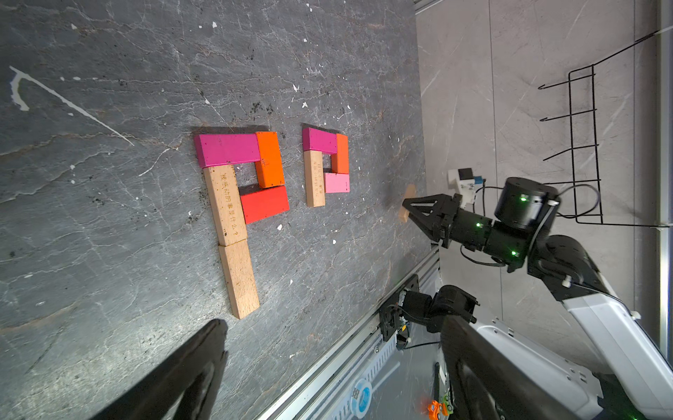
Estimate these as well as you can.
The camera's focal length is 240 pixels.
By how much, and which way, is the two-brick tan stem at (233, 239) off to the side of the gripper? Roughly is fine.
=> Left: 10 cm
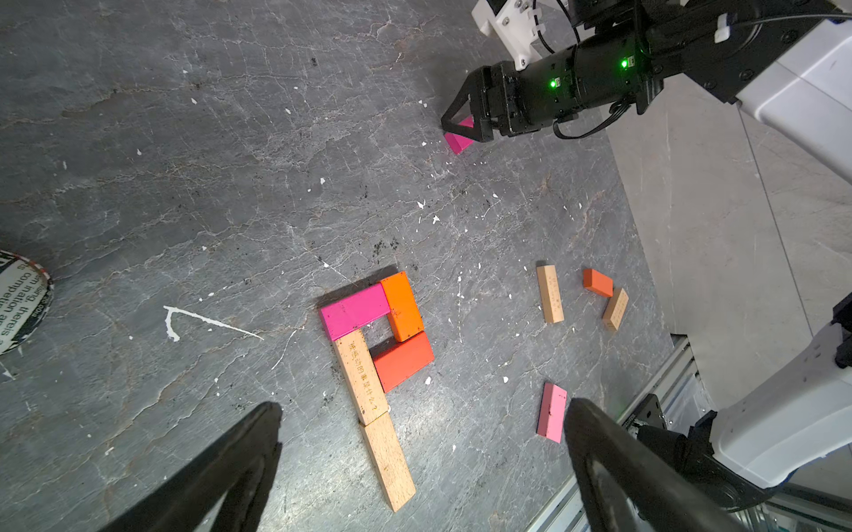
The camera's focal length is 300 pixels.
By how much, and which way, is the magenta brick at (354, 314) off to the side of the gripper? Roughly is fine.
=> Left: 6 cm
